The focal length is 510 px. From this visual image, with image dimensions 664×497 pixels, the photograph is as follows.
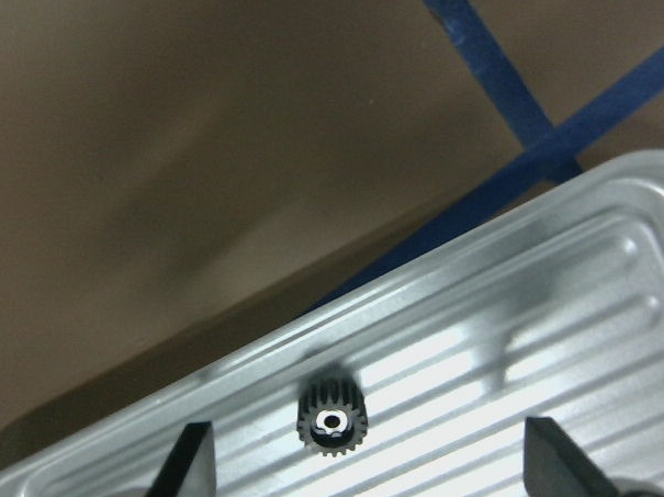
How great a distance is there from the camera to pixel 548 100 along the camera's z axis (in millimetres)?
146

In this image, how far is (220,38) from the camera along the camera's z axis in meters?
0.146

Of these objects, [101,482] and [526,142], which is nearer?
[526,142]

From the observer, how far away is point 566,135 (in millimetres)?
148

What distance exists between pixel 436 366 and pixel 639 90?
10.0 cm

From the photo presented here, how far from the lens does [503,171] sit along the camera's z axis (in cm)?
15.0

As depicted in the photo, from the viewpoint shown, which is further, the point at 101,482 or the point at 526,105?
the point at 101,482

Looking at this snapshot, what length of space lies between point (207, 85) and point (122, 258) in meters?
0.060

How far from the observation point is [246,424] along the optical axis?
169 mm

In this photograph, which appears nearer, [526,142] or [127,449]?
[526,142]

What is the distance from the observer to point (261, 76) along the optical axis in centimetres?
14.7

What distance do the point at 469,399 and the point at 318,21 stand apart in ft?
0.406

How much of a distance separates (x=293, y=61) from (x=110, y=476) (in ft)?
0.494

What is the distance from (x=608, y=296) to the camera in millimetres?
155

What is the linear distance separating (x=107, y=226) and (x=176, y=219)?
0.87 inches

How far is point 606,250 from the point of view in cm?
15.2

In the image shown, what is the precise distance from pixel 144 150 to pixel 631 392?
169 mm

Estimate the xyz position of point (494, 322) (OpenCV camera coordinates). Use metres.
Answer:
(0.050, 0.023, 0.158)

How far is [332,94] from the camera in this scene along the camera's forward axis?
0.148 metres

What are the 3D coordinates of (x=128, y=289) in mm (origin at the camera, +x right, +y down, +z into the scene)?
(-65, 13, 162)

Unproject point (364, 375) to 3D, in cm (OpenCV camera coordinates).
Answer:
(1.1, 4.1, 16.3)
